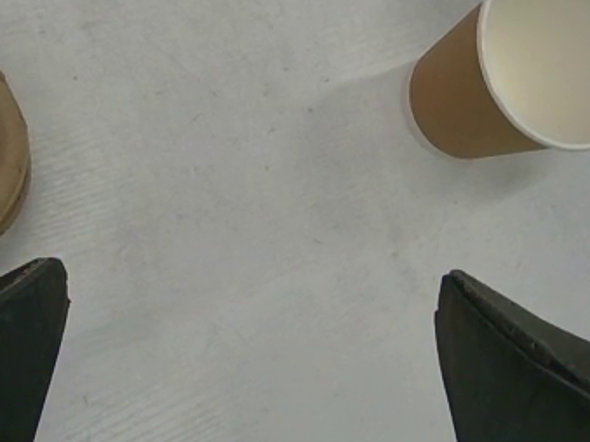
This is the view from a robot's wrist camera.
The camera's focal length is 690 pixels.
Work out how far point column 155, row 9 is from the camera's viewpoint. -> That's 33.6 centimetres.
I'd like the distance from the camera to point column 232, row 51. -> 34.8 centimetres from the camera.
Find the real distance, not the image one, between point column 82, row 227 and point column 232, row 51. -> About 11.7 centimetres.
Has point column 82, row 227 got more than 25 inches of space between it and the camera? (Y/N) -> N
